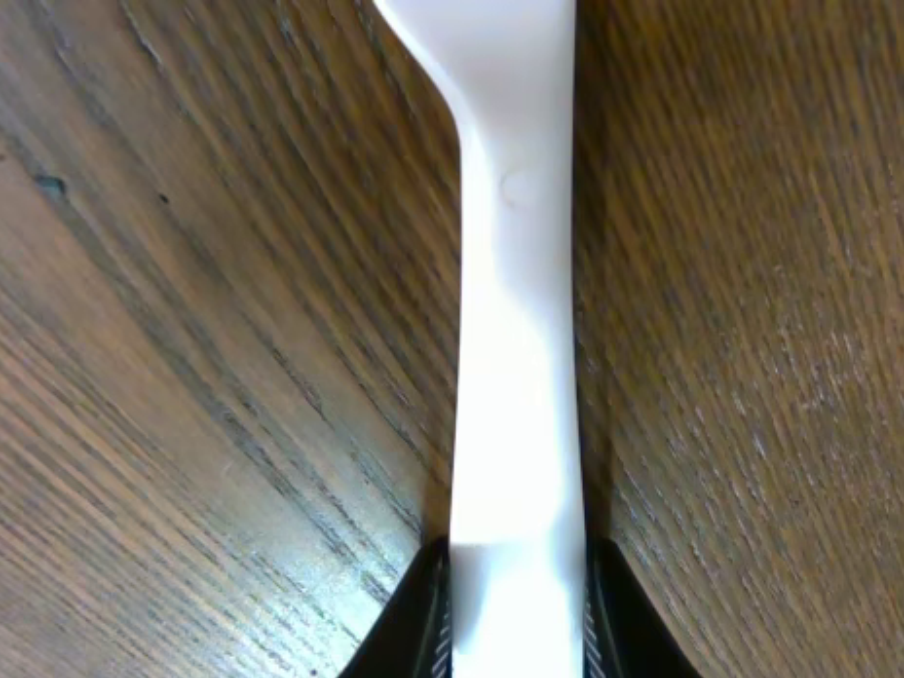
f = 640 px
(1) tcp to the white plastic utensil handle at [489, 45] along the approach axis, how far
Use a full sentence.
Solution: To be level with the white plastic utensil handle at [489, 45], the gripper must still advance 0.5 centimetres.
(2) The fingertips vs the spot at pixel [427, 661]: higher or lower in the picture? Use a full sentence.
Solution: The fingertips are higher in the picture.
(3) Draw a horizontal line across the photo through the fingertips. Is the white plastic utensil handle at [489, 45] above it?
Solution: Yes.
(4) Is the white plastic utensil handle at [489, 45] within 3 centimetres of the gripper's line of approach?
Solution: no
